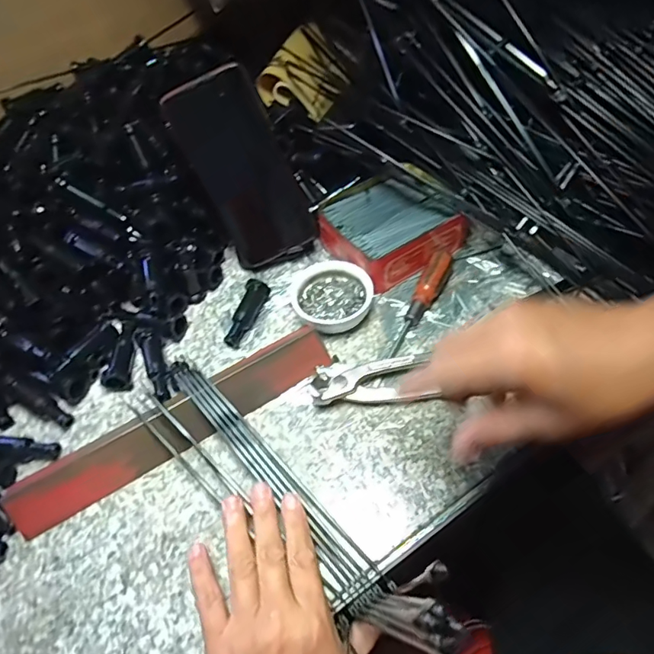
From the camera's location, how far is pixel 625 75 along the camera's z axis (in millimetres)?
416

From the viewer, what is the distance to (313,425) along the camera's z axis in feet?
1.276

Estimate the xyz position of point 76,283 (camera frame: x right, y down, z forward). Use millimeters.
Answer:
(-229, -39, 445)

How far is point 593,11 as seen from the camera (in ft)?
1.421

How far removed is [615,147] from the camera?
0.413m

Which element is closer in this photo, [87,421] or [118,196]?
[87,421]

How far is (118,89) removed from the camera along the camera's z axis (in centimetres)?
54.3

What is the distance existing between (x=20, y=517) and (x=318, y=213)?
35.4cm

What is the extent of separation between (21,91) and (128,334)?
34.2cm

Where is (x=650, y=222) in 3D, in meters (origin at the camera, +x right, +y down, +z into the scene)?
(0.278, -0.089, 0.418)

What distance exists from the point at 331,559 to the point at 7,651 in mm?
214

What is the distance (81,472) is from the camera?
361 mm

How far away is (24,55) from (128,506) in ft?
1.803

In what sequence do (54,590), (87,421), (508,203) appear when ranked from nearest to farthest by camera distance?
(54,590) → (87,421) → (508,203)

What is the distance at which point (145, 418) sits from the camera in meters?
0.377

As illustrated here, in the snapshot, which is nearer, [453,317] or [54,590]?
[54,590]

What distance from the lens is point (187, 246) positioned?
0.469 m

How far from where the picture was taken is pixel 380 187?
20.03 inches

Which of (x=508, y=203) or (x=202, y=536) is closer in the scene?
(x=202, y=536)

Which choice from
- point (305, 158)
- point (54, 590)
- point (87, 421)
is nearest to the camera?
point (54, 590)

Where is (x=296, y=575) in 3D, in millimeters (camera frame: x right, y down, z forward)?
(-18, 153, 299)

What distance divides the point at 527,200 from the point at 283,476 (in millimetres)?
325

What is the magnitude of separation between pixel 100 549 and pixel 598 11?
0.602 meters
